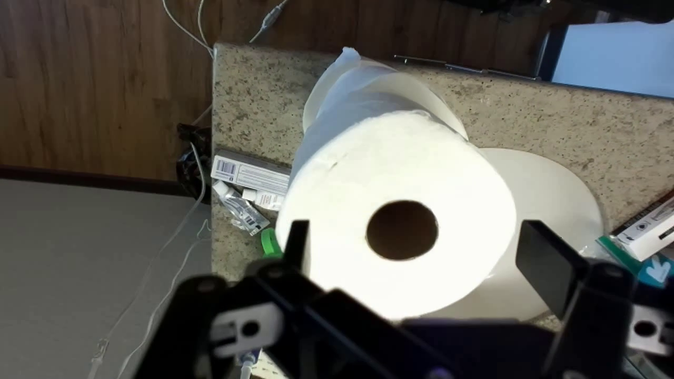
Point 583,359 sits seven centimetres from the camera.
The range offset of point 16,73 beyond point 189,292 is one hundred nineteen centimetres.
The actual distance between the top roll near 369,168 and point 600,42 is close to one hundred sixteen centimetres.
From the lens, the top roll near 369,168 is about twenty-one centimetres away.
